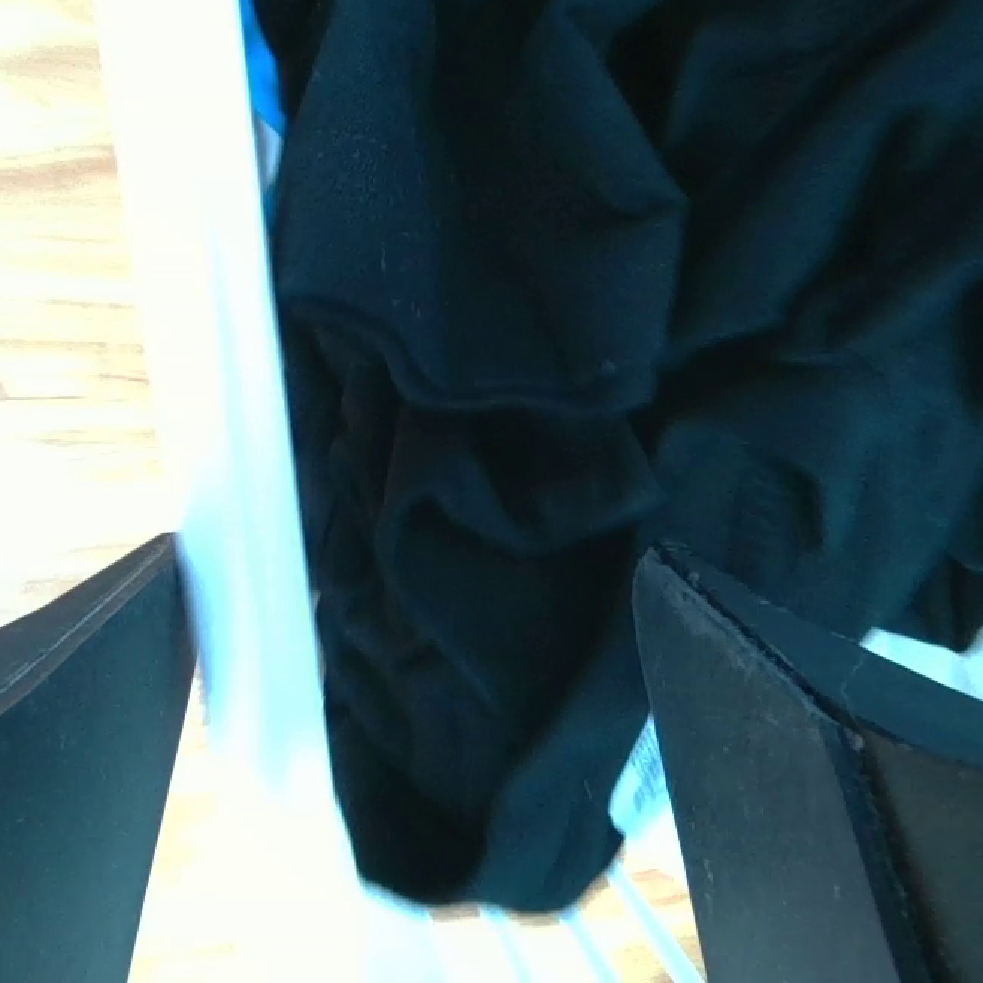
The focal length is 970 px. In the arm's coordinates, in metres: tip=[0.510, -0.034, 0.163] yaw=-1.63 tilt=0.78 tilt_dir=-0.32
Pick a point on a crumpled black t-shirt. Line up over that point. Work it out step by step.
Crumpled black t-shirt: pixel (737, 311)
Where the gripper would land: (398, 533)
Gap right in the image ~ 0.049 m
Gap up in the image ~ 0.036 m
Image right, in the arm's axes = (cos(yaw), sin(yaw)) = (cos(-1.63), sin(-1.63)) = (-0.059, -0.998)
Image up, in the arm's axes = (-sin(yaw), cos(yaw)) = (0.998, -0.059)
Move = gap right * image right + gap up * image up = 0.049 * (-0.059, -0.998) + 0.036 * (0.998, -0.059) = (0.033, -0.051) m
Target = tip + move = (0.510, -0.034) + (0.033, -0.051) = (0.543, -0.085) m
Distance to move = sqrt(0.033**2 + (-0.051)**2) = 0.061 m
Lined up already (within 0.02 m)? 0.061 >= 0.02, so no
